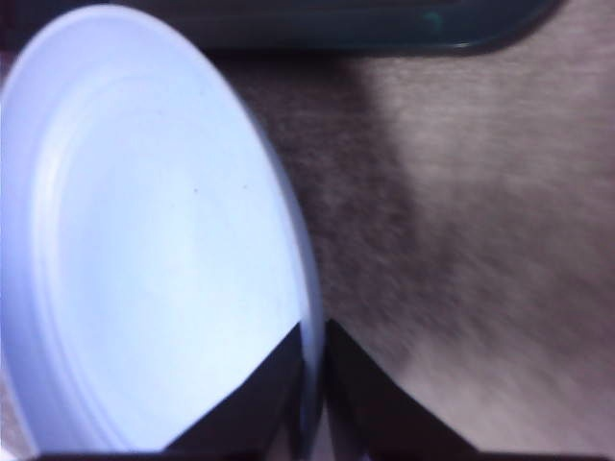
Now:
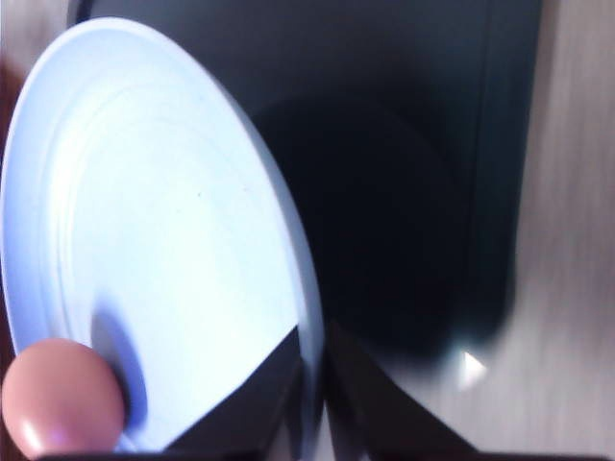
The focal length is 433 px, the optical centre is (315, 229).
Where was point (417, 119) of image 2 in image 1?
out of view
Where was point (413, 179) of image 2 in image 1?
out of view
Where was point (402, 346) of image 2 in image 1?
[405, 31]
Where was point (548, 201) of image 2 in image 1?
out of view
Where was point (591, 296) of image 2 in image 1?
out of view
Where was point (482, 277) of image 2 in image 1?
out of view
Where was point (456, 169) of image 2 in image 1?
out of view
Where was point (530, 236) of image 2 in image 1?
out of view
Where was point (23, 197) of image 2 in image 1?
out of view
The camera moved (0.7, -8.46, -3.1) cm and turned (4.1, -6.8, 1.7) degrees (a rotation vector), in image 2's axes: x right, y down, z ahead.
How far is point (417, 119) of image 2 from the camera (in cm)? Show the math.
Same point in image 1: out of view, so can't triangulate
Depth ≈ 13.8 cm
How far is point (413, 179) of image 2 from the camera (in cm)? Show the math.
Same point in image 1: out of view, so can't triangulate
Depth ≈ 14.0 cm
